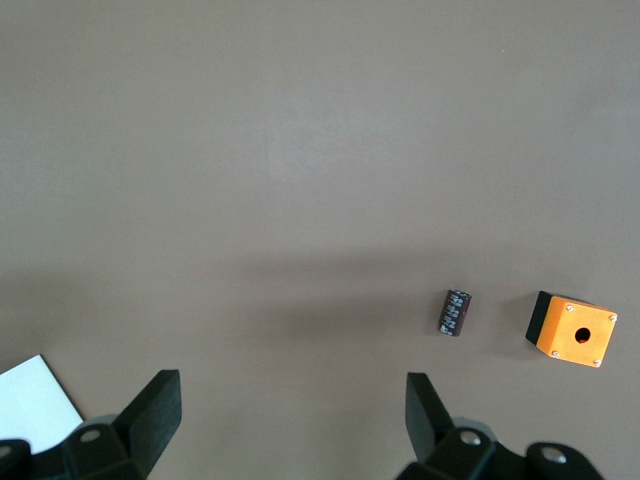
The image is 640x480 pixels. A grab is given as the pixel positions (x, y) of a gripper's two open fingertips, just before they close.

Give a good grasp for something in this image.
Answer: [[436, 306], [467, 315]]

